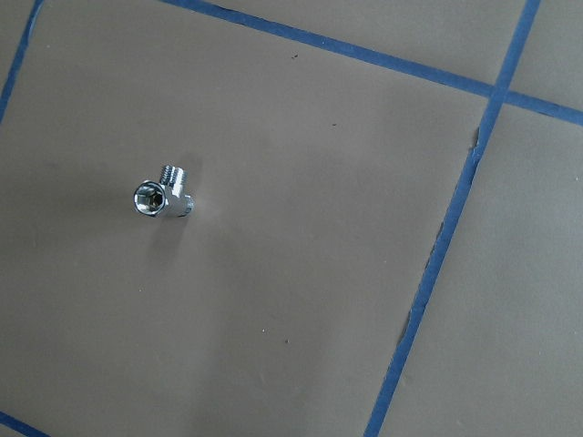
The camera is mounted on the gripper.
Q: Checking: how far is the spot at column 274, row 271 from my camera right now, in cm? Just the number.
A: 33.8
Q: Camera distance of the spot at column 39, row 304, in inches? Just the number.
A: 14.4
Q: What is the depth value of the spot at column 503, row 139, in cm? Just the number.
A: 31.6
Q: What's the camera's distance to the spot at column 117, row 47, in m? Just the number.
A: 0.366
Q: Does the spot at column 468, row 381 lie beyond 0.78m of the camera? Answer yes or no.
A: No.
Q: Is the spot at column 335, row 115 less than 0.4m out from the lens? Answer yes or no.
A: Yes.
